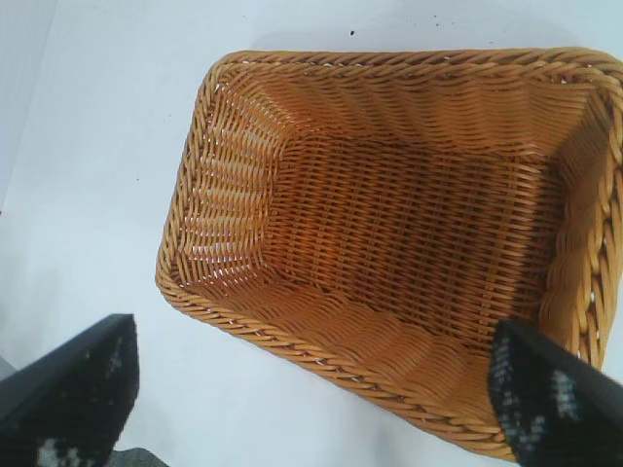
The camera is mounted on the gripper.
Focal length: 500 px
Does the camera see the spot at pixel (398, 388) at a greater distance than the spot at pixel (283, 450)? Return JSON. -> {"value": false}
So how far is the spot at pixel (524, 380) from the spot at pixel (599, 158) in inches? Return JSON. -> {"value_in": 6.6}
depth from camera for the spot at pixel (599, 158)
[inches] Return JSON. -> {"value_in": 9.2}
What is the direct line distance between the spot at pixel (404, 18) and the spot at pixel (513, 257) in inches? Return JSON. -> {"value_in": 7.7}
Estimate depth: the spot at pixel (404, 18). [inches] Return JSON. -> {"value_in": 14.8}
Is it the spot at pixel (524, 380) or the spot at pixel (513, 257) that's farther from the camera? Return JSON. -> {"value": "spot at pixel (513, 257)"}
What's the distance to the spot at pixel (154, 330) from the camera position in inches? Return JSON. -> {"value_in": 18.9}
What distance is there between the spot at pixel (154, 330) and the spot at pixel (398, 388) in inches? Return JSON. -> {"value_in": 12.1}
